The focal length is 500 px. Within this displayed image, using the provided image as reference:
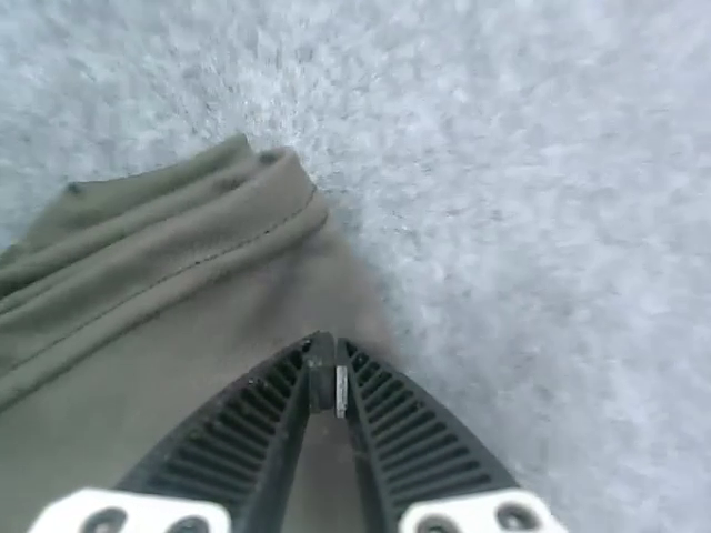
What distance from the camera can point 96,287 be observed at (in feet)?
0.445

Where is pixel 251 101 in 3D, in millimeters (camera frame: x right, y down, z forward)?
(-37, -53, 162)

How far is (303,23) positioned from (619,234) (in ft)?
0.473

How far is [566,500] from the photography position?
0.633 ft

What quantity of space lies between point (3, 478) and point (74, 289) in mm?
55

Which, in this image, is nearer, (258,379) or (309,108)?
(258,379)

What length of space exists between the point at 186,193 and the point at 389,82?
80 millimetres

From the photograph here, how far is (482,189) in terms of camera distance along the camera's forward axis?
0.186 m

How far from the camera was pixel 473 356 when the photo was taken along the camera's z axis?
0.184 meters

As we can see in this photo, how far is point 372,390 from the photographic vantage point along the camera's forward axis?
0.114 meters

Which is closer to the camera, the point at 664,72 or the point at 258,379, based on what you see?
the point at 258,379

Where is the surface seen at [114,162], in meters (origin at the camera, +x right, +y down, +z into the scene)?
(-0.075, -0.031, 0.150)

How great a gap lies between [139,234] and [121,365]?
0.037m

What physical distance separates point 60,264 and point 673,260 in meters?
0.223

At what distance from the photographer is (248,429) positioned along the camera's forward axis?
0.310 ft

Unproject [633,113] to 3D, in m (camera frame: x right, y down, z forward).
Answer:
(0.109, -0.063, 0.205)

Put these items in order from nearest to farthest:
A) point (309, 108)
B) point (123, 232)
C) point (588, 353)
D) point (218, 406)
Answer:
point (218, 406) → point (123, 232) → point (309, 108) → point (588, 353)

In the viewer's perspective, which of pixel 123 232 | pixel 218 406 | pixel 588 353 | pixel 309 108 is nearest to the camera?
pixel 218 406

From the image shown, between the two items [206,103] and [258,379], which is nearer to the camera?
[258,379]

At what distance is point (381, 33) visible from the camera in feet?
0.572

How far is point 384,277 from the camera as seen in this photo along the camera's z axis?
175mm

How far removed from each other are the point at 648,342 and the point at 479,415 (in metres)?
0.080

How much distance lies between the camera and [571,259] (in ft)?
0.642
